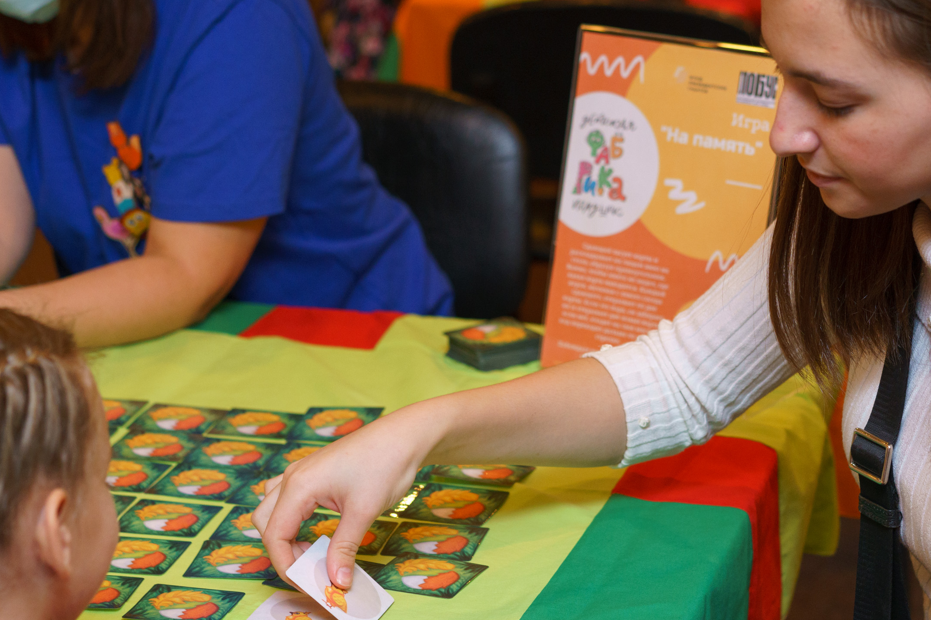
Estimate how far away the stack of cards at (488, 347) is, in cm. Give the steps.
Edge pixels: (446, 353), (541, 337)
True size ≈ 10.4 cm
Size in pixels = √((541 - 446)² + (353 - 337)²) = 96 px
Focal length ≈ 1350 px
Depth = focal length · true size / size in pixels = 1350 · 10.4 / 96 = 146.2 cm
